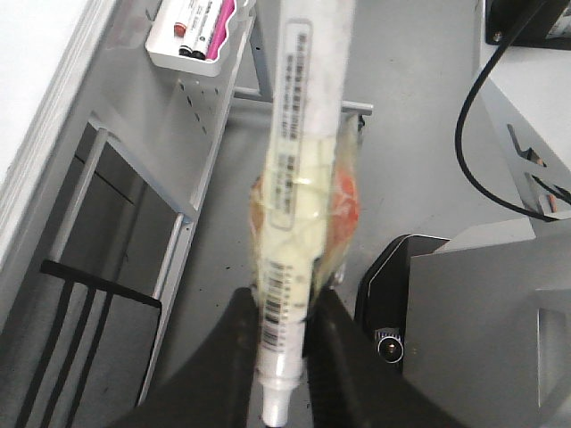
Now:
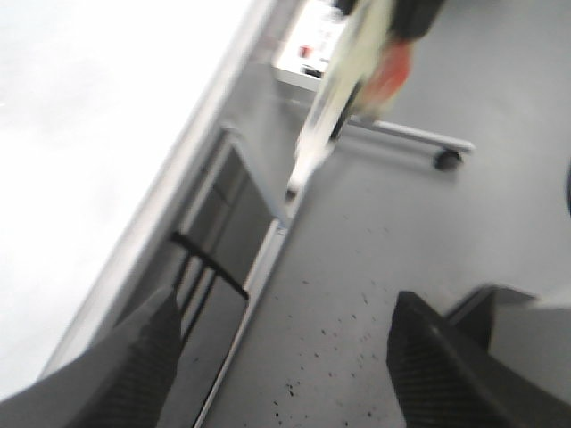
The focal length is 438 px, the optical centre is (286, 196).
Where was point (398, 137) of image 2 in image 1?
hidden
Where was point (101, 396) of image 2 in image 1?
on the gripper
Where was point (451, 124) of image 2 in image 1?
[351, 88]
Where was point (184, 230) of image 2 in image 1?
[58, 254]
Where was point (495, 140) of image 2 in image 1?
[392, 100]
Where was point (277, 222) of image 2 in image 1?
[180, 218]
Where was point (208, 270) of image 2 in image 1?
[98, 293]
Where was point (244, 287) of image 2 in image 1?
[154, 294]
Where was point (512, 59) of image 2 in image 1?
[399, 17]
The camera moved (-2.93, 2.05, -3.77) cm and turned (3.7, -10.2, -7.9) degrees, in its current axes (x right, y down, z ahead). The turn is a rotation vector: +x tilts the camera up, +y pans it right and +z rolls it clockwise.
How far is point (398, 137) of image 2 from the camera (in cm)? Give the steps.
Match in image 1: hidden, so can't triangulate
Depth ≈ 128.2 cm
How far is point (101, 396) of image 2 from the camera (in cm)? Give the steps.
Match in image 1: it moves with the camera, so can't triangulate
Depth ≈ 6.8 cm
